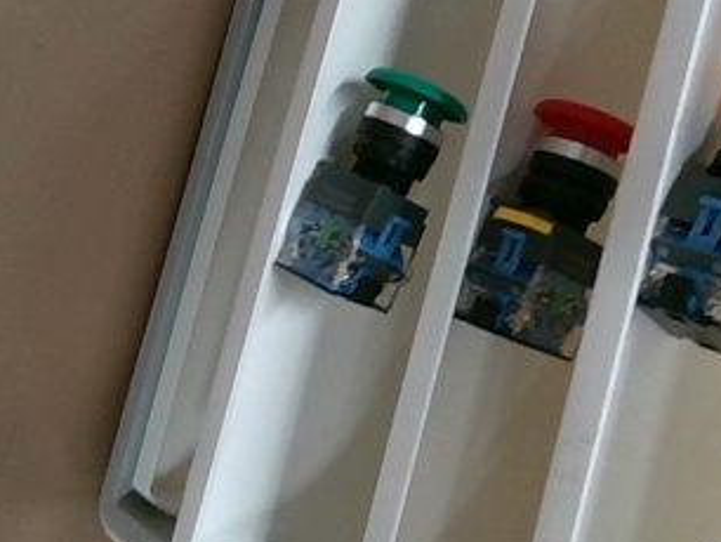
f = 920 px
<question>What's the depth of the spot at (719, 316) in this frame, in mm?</question>
<answer>217 millimeters</answer>
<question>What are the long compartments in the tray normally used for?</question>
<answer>Keeping parts sorted and separated.</answer>
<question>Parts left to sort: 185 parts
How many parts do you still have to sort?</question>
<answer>185 parts.</answer>
<question>Tell me how far it is between the red-capped button near (547, 229) and the point near (663, 430). Report lengths in mm.</question>
<answer>68 millimeters</answer>
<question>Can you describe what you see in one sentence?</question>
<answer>I see push-button switches with dark bodies, one with a green cap and one with a red cap, lying in the compartments of a pale tray beside a brown surface, with another dark component partly visible at the right edge.</answer>
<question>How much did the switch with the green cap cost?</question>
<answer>I can't tell its price from the picture.</answer>
<question>distance camera the spot at (161, 397)
Report lengths in mm.</question>
<answer>383 millimeters</answer>
